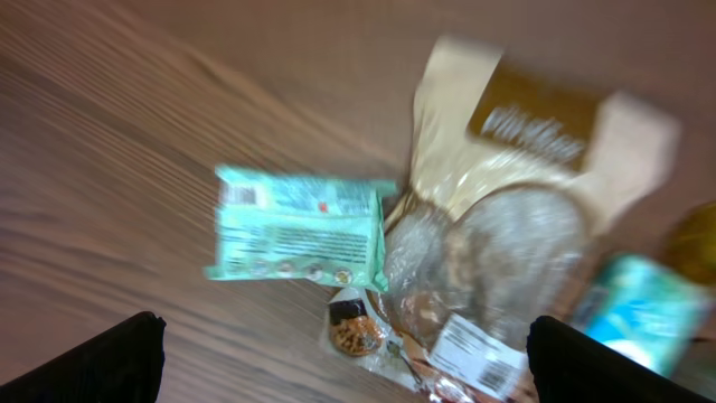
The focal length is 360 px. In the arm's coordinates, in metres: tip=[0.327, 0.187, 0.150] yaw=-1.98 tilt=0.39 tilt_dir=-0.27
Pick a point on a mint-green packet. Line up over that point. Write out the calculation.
Mint-green packet: pixel (299, 223)
Spot straight below the gripper: (367, 247)
Gap right in the image ≈ -0.045 m
Gap up in the image ≈ 0.013 m
Image right, in the arm's axes = (cos(yaw), sin(yaw)) = (cos(-1.98), sin(-1.98)) = (-0.398, -0.917)
Image up, in the arm's axes = (-sin(yaw), cos(yaw)) = (0.917, -0.398)
Move = gap right * image right + gap up * image up = -0.045 * (-0.398, -0.917) + 0.013 * (0.917, -0.398) = (0.030, 0.036) m
New position = tip + move = (0.327, 0.187) + (0.030, 0.036) = (0.357, 0.223) m
Length of the move = sqrt(0.030^2 + 0.036^2) = 0.047 m
Lined up already (within 0.02 m)? 0.047 >= 0.02, so no
